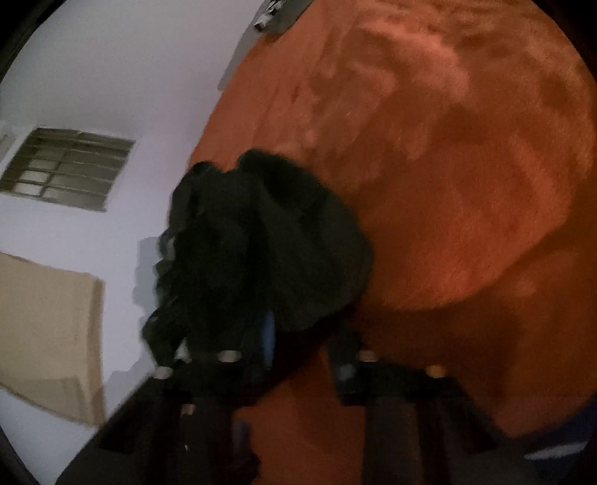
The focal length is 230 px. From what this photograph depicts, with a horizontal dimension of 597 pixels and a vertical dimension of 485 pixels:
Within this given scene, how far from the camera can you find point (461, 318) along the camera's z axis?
9.0 centimetres

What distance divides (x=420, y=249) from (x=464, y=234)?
0.088 feet

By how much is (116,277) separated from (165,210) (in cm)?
43.9

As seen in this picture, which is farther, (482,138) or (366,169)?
(366,169)

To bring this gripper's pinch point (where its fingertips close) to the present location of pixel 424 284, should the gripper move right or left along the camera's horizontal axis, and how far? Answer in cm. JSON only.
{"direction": "right", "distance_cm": 6.5}

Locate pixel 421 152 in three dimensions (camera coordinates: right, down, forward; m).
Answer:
(0.074, -0.062, 0.117)

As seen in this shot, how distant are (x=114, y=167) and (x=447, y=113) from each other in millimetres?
1509

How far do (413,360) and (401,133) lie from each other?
0.14 m

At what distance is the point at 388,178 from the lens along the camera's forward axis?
13.6 centimetres

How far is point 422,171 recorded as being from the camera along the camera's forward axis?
116 millimetres

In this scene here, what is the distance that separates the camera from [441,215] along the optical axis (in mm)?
105

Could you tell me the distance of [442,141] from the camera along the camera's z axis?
0.10 meters

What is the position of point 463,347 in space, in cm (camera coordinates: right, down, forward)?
(8.1, 4.7, 8.5)

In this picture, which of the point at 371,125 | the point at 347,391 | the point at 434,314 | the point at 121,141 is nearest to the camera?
the point at 347,391

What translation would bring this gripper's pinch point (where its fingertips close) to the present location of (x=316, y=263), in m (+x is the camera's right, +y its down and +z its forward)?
(0.008, -0.030, 0.010)

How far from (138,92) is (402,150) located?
140.7 cm

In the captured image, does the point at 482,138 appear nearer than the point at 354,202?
Yes

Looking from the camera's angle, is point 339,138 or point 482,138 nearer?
point 482,138

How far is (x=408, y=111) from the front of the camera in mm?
124

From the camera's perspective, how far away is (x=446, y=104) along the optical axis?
0.327 ft

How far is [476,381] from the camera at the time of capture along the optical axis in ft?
0.24

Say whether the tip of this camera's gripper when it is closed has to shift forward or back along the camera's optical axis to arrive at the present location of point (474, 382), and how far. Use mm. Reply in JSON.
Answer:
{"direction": "back", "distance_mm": 54}

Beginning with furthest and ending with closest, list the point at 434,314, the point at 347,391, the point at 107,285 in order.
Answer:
the point at 107,285 > the point at 434,314 > the point at 347,391

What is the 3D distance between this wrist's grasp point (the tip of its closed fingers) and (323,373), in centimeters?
5.8

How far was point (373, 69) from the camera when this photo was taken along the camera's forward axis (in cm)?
15.0

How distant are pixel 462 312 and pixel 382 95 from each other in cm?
16.5

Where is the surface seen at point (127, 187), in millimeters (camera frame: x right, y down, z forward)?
(-956, -362, 970)
